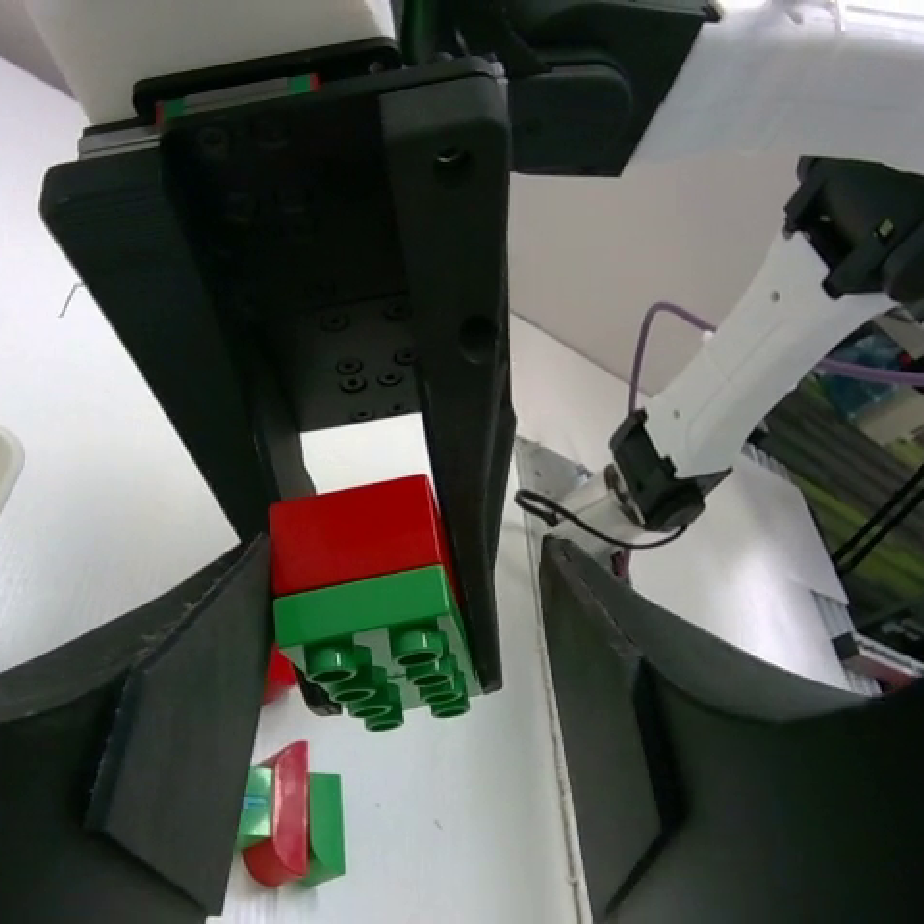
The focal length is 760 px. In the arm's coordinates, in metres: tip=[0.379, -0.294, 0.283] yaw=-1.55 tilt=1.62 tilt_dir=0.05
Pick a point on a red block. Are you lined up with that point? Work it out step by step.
Red block: pixel (359, 534)
Where the gripper would land, going straight down: (406, 556)
Error right in the picture: about -0.012 m
Error up in the picture: about -0.001 m
Picture right, in the arm's axes = (cos(yaw), sin(yaw)) = (cos(-1.55), sin(-1.55)) = (0.021, -1.000)
Picture up, in the arm's axes = (-sin(yaw), cos(yaw)) = (1.000, 0.021)
Move = error right * picture right + error up * picture up = -0.012 * (0.021, -1.000) + (-0.001) * (1.000, 0.021) = (-0.001, 0.012) m
New position = tip + move = (0.379, -0.294) + (-0.001, 0.012) = (0.378, -0.282) m
Length of the move = sqrt((-0.001)^2 + 0.012^2) = 0.012 m
Lined up (within 0.02 m)? 0.012 < 0.02, so yes
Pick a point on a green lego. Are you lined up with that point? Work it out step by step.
Green lego: pixel (380, 643)
Where the gripper would land, going straight down: (406, 556)
Error right in the picture: about -0.002 m
Error up in the picture: about -0.018 m
Picture right, in the arm's axes = (cos(yaw), sin(yaw)) = (cos(-1.55), sin(-1.55)) = (0.021, -1.000)
Picture up, in the arm's axes = (-sin(yaw), cos(yaw)) = (1.000, 0.021)
Move = error right * picture right + error up * picture up = -0.002 * (0.021, -1.000) + (-0.018) * (1.000, 0.021) = (-0.018, 0.002) m
New position = tip + move = (0.379, -0.294) + (-0.018, 0.002) = (0.361, -0.292) m
Length of the move = sqrt((-0.018)^2 + 0.002^2) = 0.018 m
Lined up (within 0.02 m)? 0.018 < 0.02, so yes
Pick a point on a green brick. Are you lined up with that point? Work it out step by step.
Green brick: pixel (328, 846)
Where the gripper would land, going straight down: (406, 556)
Error right in the picture: about 0.113 m (measured in the arm's xy plane; from this camera angle, the point appears left of the landing spot)
Error up in the picture: about 0.025 m (measured in the arm's xy plane; from this camera angle, the point appears below the landing spot)
Picture right, in the arm's axes = (cos(yaw), sin(yaw)) = (cos(-1.55), sin(-1.55)) = (0.021, -1.000)
Picture up, in the arm's axes = (-sin(yaw), cos(yaw)) = (1.000, 0.021)
Move = error right * picture right + error up * picture up = 0.113 * (0.021, -1.000) + 0.025 * (1.000, 0.021) = (0.027, -0.112) m
New position = tip + move = (0.379, -0.294) + (0.027, -0.112) = (0.406, -0.406) m
Length of the move = sqrt(0.027^2 + (-0.112)^2) = 0.115 m
Lined up (within 0.02 m)? 0.115 >= 0.02, so no
